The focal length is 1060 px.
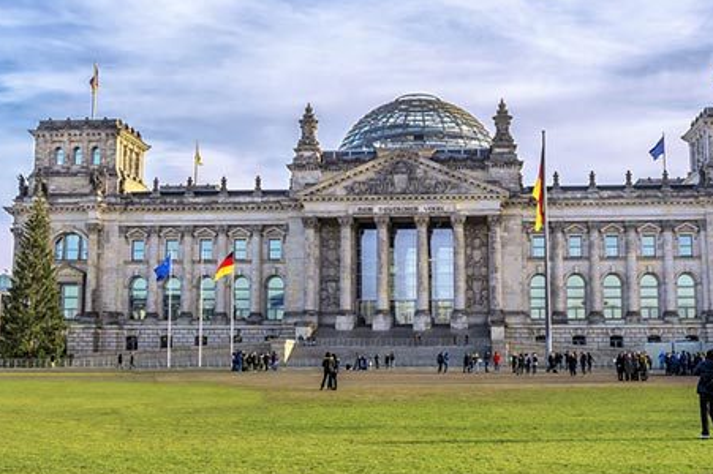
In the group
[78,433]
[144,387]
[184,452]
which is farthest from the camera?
[144,387]

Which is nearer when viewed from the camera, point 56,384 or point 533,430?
point 533,430

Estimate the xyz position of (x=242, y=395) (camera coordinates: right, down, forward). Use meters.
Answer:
(-4.31, 6.03, 40.59)

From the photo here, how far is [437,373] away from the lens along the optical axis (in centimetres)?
6626

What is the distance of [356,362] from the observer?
259 ft

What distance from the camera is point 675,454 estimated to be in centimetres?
2010

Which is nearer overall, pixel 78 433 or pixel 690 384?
pixel 78 433

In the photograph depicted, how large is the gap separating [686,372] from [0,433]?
4804cm

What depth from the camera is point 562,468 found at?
18028 mm

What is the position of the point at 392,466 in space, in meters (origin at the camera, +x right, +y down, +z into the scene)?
(0.63, 3.96, 18.36)

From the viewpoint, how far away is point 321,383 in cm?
4880

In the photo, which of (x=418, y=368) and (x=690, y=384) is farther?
(x=418, y=368)

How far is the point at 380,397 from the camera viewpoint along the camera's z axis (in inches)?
1526

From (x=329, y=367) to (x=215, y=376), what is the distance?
1760 centimetres

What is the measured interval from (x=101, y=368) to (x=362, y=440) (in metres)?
58.4

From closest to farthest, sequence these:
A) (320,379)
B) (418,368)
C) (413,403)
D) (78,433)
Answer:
(78,433) → (413,403) → (320,379) → (418,368)

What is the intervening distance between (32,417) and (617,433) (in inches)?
615

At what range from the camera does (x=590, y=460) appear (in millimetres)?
19068

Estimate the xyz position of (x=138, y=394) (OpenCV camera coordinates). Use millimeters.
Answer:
(-8430, 6086, 41529)

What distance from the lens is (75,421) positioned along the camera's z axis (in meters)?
28.3

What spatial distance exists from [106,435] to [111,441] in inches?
58.4

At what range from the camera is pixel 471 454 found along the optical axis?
20.1 meters

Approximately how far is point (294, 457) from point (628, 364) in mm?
39746
